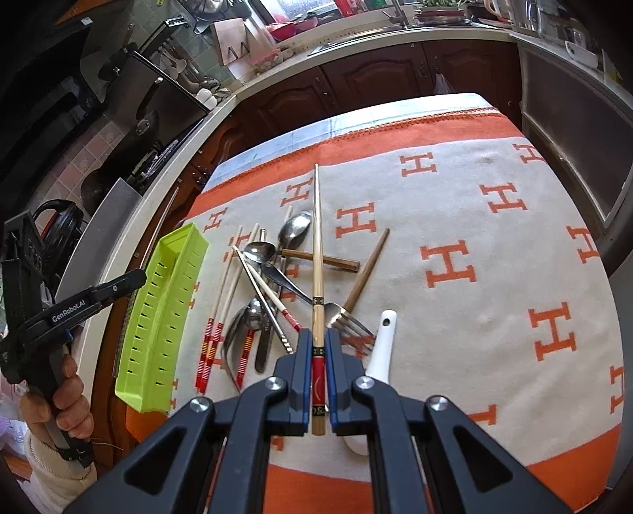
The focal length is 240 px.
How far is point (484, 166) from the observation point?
223 millimetres

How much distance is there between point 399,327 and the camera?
0.188 metres

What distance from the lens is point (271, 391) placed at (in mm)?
75

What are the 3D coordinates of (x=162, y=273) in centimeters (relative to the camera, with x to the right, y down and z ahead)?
(-28.7, 0.2, 38.4)

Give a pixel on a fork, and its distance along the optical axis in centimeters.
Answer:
(348,320), 19.5 centimeters

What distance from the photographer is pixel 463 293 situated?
0.578ft

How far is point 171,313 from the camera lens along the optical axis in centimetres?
28.7

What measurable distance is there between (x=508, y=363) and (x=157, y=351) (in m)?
0.374

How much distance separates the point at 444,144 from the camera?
26.8 cm

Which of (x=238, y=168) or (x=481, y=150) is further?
(x=238, y=168)

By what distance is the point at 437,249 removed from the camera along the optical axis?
0.206 m

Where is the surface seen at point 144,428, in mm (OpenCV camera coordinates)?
(-269, 242, 243)

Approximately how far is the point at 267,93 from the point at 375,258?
2.823 feet

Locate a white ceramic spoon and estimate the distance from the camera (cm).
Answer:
(380, 348), 17.9 cm

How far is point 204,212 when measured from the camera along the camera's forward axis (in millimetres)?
448

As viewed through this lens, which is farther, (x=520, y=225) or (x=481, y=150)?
(x=481, y=150)

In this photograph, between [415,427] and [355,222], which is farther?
[355,222]

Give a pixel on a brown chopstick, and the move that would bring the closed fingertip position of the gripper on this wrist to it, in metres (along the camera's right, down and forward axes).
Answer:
(366, 273), offset (0.045, -0.036, 0.093)

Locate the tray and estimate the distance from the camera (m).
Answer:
(162,316), 0.271 m

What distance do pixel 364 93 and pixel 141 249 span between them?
0.853m

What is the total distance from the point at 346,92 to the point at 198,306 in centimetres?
83.6

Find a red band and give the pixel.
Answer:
[318,380]
